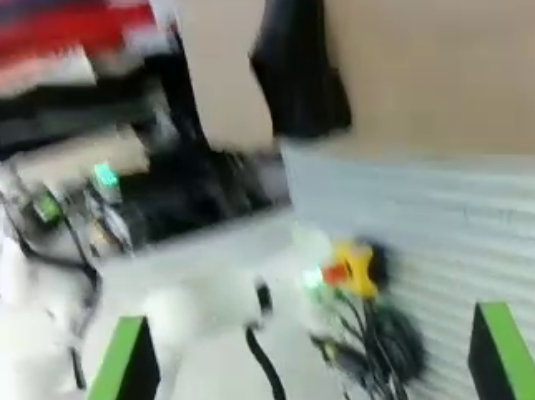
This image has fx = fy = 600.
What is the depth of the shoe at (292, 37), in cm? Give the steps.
Actual size ≈ 9.0 cm
Edge pixels: (253, 48), (324, 30)
Size in the image = √((324 - 253)² + (48 - 30)²) = 73 px
Distance from the camera = focal length × actual size / size in the image = 600 × 9.0 / 73 = 74.0 cm
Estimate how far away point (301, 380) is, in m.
1.30
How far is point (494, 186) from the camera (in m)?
0.75
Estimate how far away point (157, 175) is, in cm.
326.9
